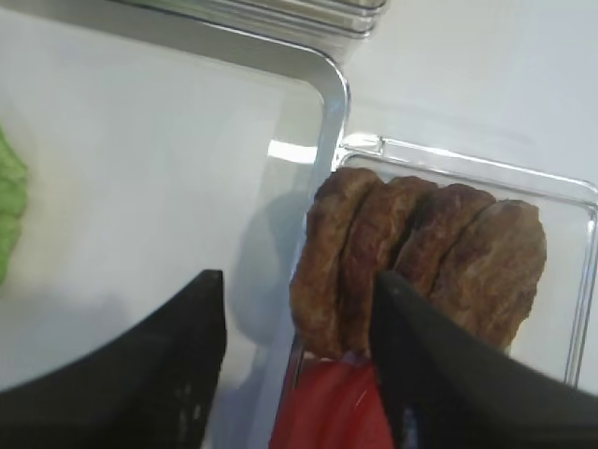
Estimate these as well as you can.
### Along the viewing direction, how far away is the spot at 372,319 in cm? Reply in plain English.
Close to 11.8cm.

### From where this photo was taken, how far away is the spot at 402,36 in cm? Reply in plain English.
27.6cm from the camera.

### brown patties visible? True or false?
True

